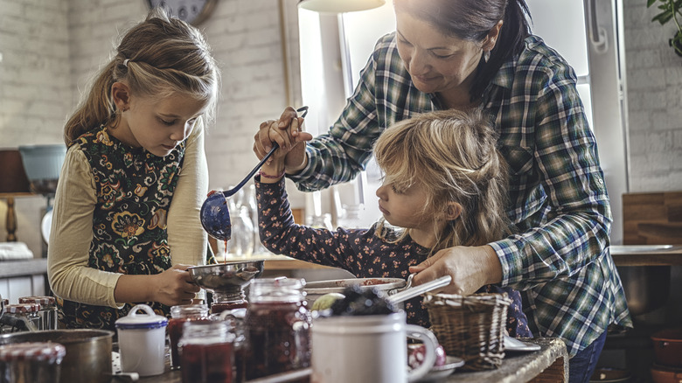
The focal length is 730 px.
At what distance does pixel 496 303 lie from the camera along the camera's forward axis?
3.53 feet

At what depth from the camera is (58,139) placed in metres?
5.26

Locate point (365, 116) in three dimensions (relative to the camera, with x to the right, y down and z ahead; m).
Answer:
(0.07, -0.21, 2.05)

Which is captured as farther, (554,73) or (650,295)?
(650,295)

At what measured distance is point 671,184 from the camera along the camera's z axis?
3.47 m

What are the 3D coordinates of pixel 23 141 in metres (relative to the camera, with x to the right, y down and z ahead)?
(-2.20, -0.35, 5.02)

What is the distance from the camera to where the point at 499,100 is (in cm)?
179

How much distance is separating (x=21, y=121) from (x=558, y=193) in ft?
14.2

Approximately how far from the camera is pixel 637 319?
2.95m

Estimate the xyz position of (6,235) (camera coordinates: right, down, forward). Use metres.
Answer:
(-2.27, 0.30, 4.94)

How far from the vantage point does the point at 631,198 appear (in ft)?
11.4

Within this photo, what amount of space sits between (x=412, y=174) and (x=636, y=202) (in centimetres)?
215

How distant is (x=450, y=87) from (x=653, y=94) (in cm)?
216

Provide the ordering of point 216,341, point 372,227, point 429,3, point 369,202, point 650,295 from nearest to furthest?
1. point 216,341
2. point 429,3
3. point 372,227
4. point 650,295
5. point 369,202

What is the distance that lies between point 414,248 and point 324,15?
115 inches

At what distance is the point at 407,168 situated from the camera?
1718mm

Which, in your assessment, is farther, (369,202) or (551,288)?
(369,202)

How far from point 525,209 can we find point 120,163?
1.04 metres

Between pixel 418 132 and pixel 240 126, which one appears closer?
pixel 418 132

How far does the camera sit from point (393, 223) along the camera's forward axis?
173 centimetres

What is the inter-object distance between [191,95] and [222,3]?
2.99 meters

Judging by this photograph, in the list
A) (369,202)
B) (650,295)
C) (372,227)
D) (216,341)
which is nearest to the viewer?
(216,341)

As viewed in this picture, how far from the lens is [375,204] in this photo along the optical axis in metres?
4.30
